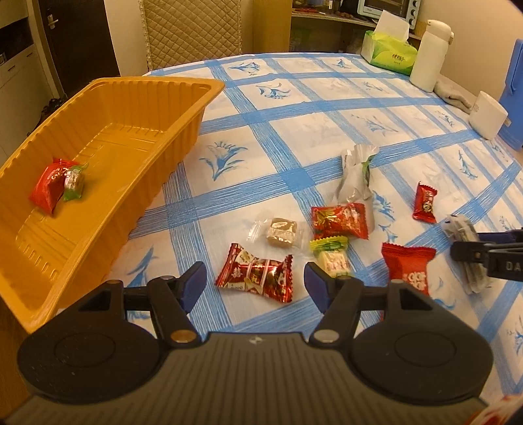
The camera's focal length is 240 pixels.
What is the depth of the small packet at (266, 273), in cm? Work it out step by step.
Actual size ≈ 4.9 cm
Edges: (224, 264), (292, 280)
Size in the image = √((292 - 224)² + (280 - 264)²) = 70 px
Depth = focal length · actual size / size in the image = 240 · 4.9 / 70 = 16.8 cm
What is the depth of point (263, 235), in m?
0.20
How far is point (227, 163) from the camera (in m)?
0.25
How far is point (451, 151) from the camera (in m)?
0.29
